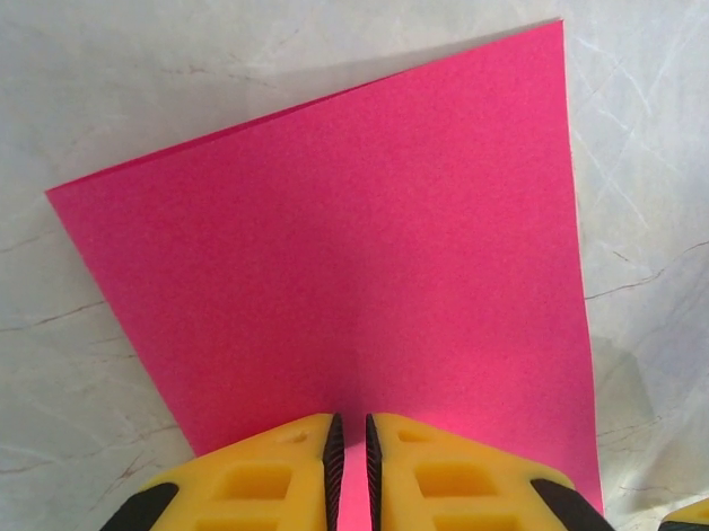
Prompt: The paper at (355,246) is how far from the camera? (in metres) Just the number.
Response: 0.081

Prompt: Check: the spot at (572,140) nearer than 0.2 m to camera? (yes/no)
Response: Yes

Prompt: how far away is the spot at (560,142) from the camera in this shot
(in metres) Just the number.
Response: 0.094

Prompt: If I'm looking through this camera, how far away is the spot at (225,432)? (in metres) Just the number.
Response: 0.081

